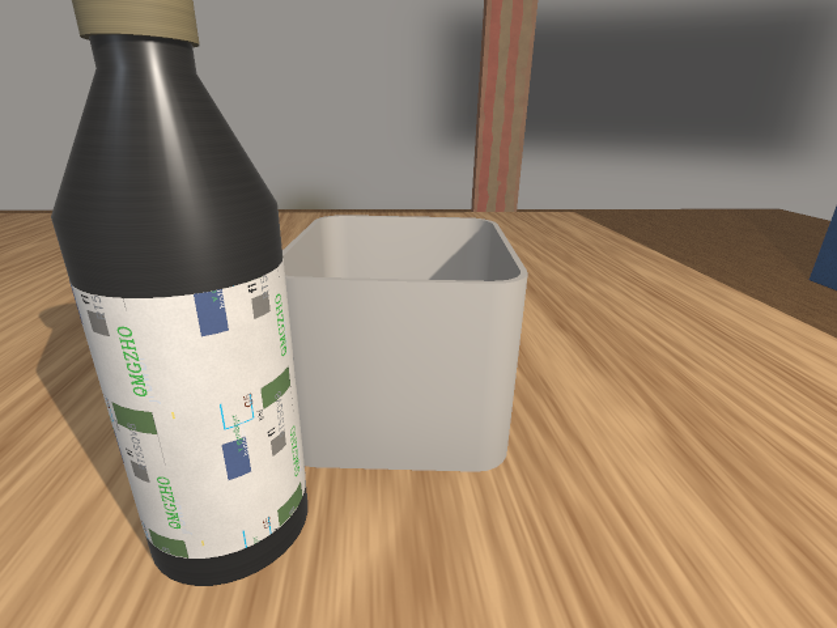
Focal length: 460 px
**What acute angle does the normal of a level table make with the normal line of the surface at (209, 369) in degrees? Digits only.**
90

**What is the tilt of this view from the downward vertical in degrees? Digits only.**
67

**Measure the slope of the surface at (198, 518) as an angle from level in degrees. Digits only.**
90

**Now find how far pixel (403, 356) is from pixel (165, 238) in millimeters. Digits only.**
112

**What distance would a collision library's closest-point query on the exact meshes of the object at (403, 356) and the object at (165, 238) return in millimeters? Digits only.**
8

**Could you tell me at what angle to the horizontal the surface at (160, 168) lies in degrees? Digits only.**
63

